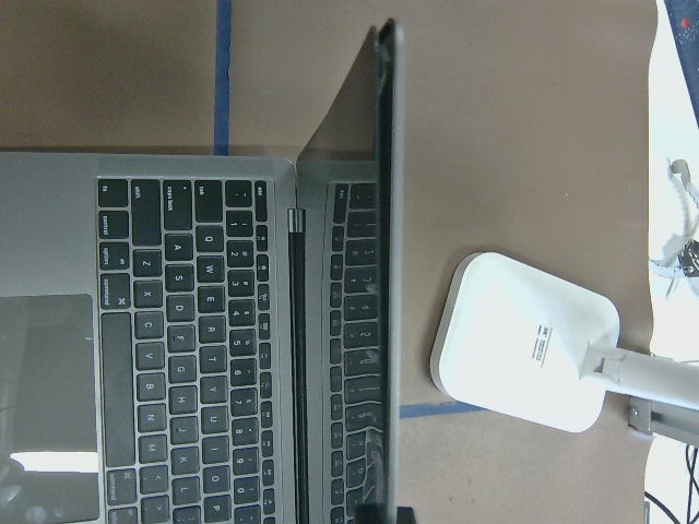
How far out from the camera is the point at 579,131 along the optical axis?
0.463 m

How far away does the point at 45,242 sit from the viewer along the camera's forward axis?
30.7cm

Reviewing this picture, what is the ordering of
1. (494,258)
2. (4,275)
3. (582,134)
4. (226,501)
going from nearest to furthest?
(4,275) → (226,501) → (494,258) → (582,134)

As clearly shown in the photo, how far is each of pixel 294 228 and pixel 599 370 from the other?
11.01 inches

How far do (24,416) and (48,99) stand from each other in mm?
193

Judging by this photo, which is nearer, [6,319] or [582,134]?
[6,319]

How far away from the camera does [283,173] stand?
36.1 centimetres

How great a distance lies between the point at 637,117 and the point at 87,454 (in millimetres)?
539

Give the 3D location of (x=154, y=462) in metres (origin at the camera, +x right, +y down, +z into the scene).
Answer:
(-0.126, 0.127, 0.327)

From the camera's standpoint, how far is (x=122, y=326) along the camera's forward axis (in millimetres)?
321

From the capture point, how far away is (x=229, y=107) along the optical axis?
13.83 inches

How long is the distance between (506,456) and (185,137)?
360 millimetres

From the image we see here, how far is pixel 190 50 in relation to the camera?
13.47 inches

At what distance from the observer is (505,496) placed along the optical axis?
0.431 m

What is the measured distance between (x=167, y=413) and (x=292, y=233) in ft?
0.477

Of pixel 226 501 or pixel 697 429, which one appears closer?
pixel 226 501

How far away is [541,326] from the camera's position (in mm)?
425

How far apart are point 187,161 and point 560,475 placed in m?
0.408

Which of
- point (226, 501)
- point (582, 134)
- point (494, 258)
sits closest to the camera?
point (226, 501)

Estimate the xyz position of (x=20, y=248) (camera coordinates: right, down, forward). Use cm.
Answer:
(-19.7, -1.0, 30.2)

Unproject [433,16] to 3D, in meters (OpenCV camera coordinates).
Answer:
(0.067, -0.200, 0.409)

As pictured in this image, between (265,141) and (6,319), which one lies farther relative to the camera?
(265,141)

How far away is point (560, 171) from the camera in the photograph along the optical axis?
1.492 ft
